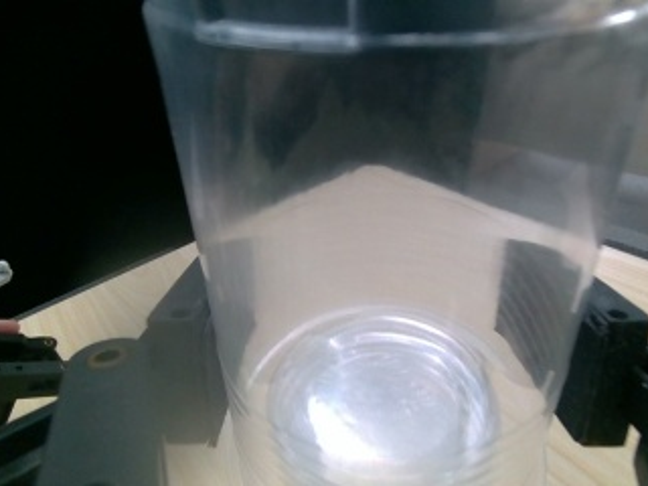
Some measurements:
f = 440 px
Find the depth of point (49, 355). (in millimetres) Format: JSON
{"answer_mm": 274}
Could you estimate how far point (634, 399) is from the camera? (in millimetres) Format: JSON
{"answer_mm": 70}
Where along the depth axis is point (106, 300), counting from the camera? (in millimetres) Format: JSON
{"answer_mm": 458}
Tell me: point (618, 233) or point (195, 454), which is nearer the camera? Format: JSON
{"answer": "point (195, 454)"}
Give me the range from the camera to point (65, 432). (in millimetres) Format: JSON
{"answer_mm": 54}
